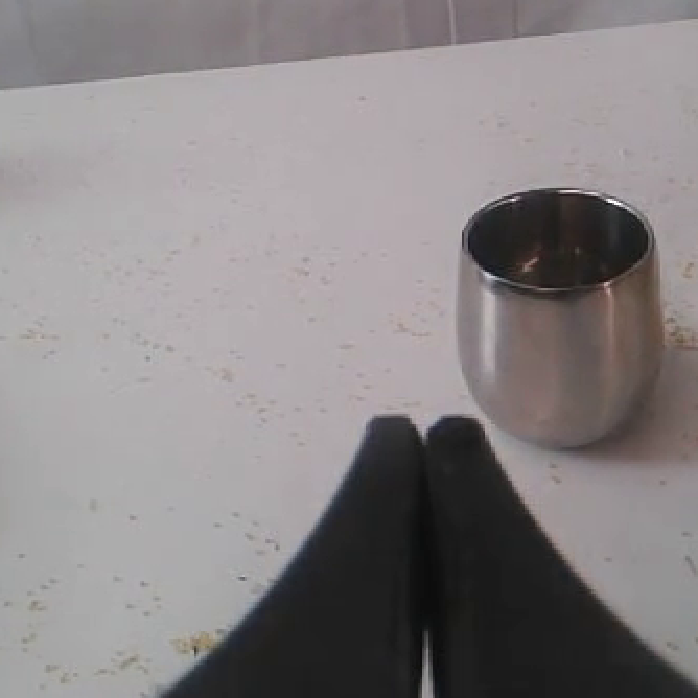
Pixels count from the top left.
With the gripper camera view in mind, would the small steel cup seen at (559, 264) be wider than 10 centimeters?
no

Right or left: which way would the small steel cup need to move to be horizontally centred in the frame?
left

